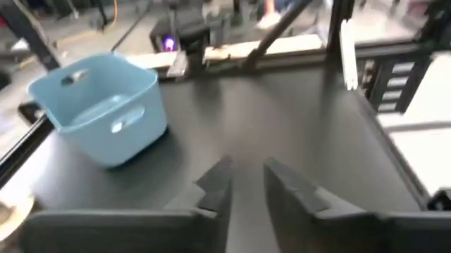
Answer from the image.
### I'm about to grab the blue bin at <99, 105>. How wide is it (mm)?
204 mm.

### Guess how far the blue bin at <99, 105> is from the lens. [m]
0.618 m.

